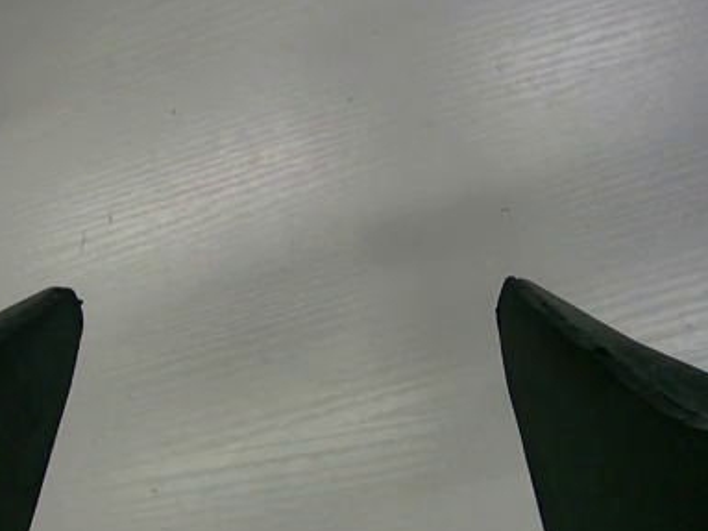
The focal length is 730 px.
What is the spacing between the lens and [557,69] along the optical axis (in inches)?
10.76

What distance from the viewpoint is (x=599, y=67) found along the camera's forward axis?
0.271 meters

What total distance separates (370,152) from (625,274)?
0.107 m

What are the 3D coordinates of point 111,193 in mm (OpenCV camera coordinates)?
(-105, -31, 310)

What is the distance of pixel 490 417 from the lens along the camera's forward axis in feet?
0.978

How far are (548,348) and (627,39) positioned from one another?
18.8 cm

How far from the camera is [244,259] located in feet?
1.000

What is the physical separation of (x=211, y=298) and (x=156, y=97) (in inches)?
3.48

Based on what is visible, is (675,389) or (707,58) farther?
(707,58)

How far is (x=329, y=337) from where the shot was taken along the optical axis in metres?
0.304

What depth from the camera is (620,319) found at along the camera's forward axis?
0.932 ft

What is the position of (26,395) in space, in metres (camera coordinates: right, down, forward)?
(-0.055, 0.022, 0.121)

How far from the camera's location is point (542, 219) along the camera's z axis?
0.928 feet

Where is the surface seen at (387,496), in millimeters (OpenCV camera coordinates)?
(13, 95, 311)

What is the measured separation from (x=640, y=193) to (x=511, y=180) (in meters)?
0.047

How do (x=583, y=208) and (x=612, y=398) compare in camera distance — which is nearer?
(x=612, y=398)

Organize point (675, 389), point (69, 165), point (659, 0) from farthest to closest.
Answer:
point (69, 165) > point (659, 0) > point (675, 389)

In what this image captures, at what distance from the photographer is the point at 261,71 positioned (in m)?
0.291

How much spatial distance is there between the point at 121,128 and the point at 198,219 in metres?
0.052

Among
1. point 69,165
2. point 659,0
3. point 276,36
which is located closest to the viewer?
point 659,0

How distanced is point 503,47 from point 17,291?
23.6 centimetres

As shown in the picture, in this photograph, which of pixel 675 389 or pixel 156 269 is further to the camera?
pixel 156 269

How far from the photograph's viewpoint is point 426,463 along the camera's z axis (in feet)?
1.002
